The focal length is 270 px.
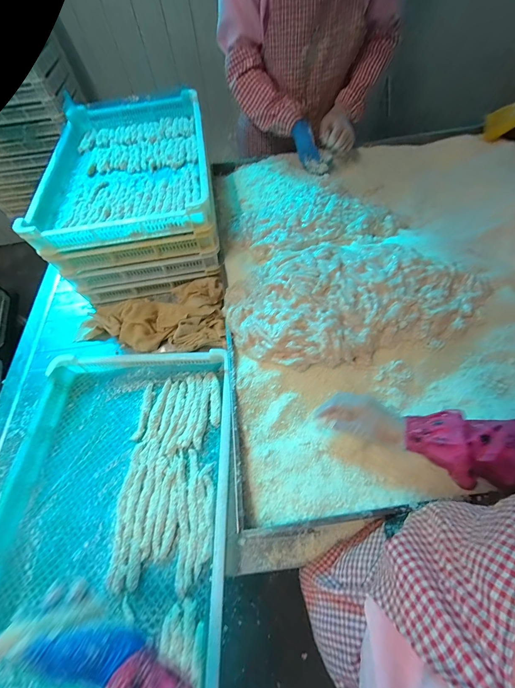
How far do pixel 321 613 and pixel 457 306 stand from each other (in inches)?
22.02

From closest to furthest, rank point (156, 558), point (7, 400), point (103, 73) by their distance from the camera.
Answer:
point (156, 558) → point (7, 400) → point (103, 73)

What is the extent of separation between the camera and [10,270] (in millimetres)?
2025

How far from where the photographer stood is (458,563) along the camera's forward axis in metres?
0.213

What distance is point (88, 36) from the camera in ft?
4.687

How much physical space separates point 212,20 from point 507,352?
1.922 metres

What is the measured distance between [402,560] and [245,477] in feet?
0.860

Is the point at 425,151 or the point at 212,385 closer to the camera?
the point at 212,385

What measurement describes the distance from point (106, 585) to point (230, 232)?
0.730m

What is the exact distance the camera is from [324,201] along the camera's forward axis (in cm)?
71.2

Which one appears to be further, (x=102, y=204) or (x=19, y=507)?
(x=102, y=204)

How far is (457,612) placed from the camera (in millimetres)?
190

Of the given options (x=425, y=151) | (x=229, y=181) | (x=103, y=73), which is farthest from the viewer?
(x=103, y=73)

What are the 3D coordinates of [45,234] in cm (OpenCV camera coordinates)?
(-42.9, -22.1, 54.8)

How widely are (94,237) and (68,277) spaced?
0.502 feet

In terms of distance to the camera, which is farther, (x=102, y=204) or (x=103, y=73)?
(x=103, y=73)

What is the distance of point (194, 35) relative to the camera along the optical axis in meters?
1.422

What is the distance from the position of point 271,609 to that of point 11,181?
7.839 feet

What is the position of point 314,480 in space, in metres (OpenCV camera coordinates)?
(0.093, 0.220, 0.436)

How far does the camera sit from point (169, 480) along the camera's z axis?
0.484 m

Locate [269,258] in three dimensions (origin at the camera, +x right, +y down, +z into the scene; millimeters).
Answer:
(30, -206, 660)

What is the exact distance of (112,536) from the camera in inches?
17.89

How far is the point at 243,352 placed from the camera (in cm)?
55.6
